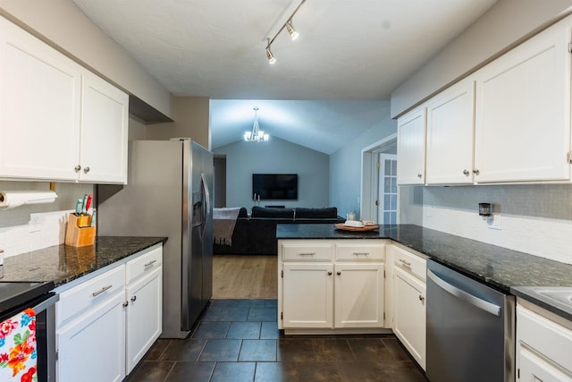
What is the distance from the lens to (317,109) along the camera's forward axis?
17.3ft

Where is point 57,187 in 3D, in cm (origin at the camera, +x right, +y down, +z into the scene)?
(-155, -2, 201)

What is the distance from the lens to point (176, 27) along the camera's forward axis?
182 cm

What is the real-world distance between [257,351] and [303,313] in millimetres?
447

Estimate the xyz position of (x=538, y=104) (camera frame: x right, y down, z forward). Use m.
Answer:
(1.16, -0.40, 1.36)

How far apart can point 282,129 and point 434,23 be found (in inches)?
247

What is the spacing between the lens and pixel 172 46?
2062 millimetres

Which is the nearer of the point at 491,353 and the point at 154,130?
the point at 491,353

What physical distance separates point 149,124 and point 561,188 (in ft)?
11.0

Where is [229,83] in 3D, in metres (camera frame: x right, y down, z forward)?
(-0.53, -1.00, 2.75)

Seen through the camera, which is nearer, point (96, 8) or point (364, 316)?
point (96, 8)

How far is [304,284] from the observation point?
2.39m

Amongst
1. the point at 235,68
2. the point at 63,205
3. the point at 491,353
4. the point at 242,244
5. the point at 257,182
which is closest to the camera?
the point at 491,353

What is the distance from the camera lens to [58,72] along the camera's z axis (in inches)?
61.1

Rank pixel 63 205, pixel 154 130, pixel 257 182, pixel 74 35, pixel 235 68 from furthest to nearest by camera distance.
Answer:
pixel 257 182
pixel 154 130
pixel 235 68
pixel 63 205
pixel 74 35

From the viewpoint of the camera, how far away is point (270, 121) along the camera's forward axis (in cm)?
747

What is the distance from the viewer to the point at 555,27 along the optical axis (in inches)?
50.6

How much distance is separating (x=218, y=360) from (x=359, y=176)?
165 inches

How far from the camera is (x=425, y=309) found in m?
1.82

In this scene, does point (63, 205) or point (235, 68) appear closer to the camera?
point (63, 205)

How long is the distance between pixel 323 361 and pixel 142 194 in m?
1.86

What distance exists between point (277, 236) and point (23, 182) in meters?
1.65

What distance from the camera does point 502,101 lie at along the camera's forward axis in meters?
1.58
